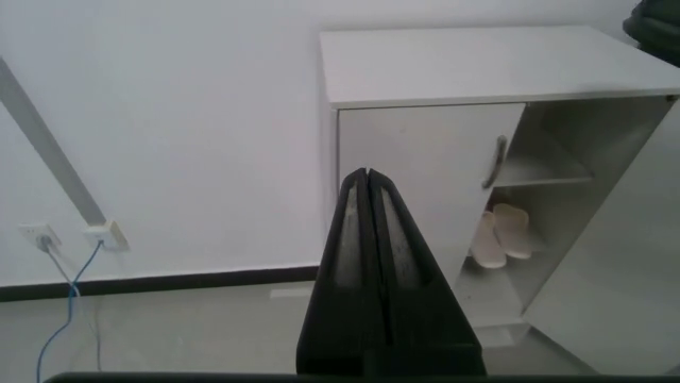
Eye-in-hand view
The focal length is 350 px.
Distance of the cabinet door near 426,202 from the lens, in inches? about 21.4 in
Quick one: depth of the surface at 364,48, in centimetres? about 55.0 cm
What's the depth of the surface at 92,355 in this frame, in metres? about 0.968 m
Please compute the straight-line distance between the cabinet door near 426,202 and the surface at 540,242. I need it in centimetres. about 43.5 cm
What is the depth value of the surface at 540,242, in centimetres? about 80.9 cm
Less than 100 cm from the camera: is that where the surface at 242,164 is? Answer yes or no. yes
